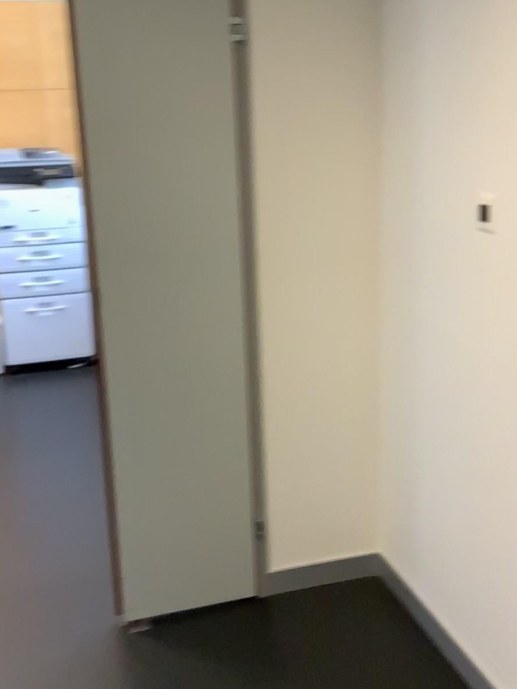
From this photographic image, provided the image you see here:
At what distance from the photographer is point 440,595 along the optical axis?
8.66 ft

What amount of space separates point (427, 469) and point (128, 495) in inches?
34.7

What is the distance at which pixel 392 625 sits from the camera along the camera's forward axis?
2.80m

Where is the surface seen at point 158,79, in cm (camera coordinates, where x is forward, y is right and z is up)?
(250, -27, 72)

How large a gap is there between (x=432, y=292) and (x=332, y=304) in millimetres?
426

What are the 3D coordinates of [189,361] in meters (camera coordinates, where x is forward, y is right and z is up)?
(2.74, -0.20, -0.05)

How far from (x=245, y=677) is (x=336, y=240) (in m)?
1.28

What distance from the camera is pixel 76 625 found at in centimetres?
288

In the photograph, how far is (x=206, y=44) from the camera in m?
2.51

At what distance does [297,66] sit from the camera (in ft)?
8.56

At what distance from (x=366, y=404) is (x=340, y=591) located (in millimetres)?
604

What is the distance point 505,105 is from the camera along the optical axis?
1.99m

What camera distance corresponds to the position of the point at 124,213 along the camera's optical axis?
101 inches

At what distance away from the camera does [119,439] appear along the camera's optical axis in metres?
2.73

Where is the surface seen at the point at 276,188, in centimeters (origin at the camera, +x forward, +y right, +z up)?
(269, 5, 46)

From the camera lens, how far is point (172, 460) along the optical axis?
280cm

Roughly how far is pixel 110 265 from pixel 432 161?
0.93 metres

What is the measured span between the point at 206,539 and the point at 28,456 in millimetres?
1529
